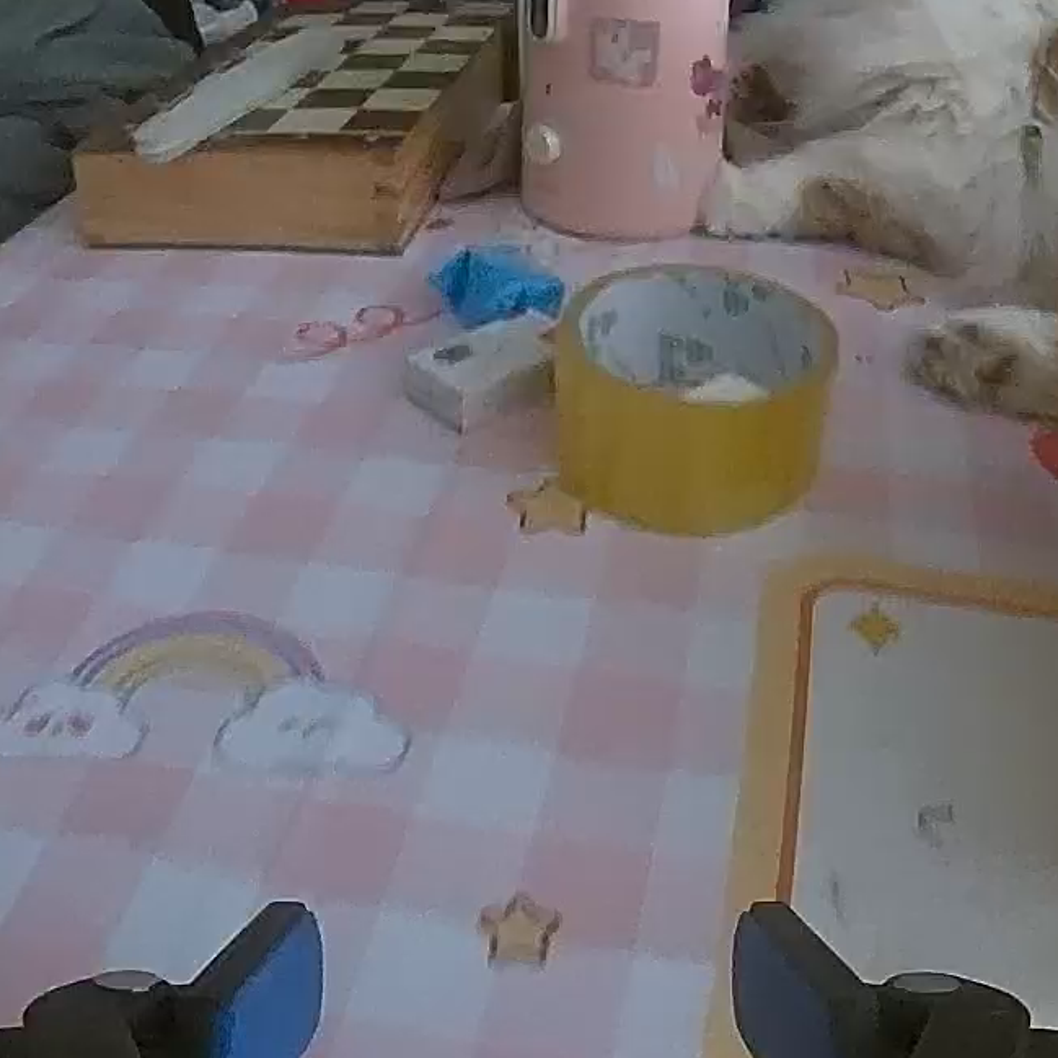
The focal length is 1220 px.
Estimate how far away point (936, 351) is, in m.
0.391
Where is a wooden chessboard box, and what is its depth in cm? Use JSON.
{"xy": [346, 158], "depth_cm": 44.9}
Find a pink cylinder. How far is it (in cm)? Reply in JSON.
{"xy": [626, 85], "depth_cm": 43.8}
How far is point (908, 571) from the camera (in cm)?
32.6
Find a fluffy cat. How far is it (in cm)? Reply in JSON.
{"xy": [962, 85], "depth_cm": 44.6}
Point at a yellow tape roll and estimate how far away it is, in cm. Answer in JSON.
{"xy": [644, 452], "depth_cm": 32.7}
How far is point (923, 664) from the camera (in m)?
0.300
